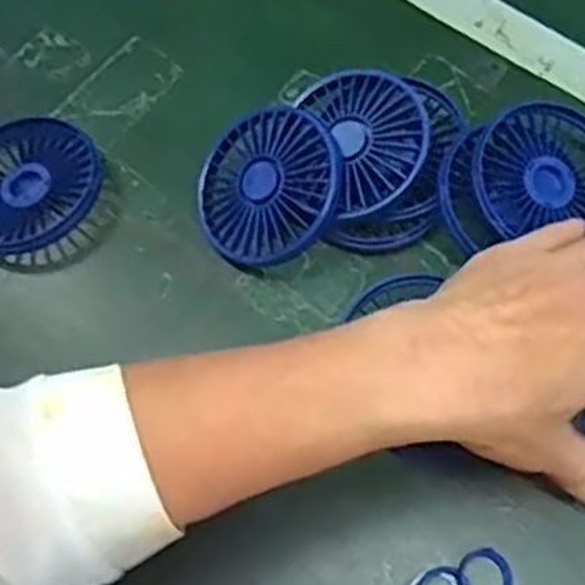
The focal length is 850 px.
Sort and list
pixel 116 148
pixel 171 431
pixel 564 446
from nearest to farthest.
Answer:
1. pixel 171 431
2. pixel 564 446
3. pixel 116 148

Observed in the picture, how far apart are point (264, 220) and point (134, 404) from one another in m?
0.170

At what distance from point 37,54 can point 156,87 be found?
3.09 inches

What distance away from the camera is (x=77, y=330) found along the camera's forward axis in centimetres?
48.3

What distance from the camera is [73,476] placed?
310 millimetres

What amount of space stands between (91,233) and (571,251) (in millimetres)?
272

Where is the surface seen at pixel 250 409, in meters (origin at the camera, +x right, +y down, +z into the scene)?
(-0.014, 0.042, 0.306)

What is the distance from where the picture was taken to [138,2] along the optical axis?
562mm

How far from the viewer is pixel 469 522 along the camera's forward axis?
1.303 ft

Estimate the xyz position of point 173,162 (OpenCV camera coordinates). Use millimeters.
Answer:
(-67, -75, 511)

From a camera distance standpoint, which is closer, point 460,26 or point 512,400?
point 512,400

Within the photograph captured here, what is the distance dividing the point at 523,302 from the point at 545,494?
0.122 metres

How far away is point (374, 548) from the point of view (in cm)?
40.3

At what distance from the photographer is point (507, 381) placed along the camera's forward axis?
1.013ft

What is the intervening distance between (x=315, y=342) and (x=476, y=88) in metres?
0.254

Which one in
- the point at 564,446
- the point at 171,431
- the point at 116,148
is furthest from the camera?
the point at 116,148

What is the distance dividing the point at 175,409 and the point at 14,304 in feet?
0.697

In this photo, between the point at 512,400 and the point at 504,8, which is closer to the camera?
the point at 512,400

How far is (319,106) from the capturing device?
478mm

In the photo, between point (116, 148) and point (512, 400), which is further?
point (116, 148)

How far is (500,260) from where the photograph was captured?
0.353m

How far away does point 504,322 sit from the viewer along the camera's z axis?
1.049 ft

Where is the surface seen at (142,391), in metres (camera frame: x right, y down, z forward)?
(-0.054, 0.037, 0.320)
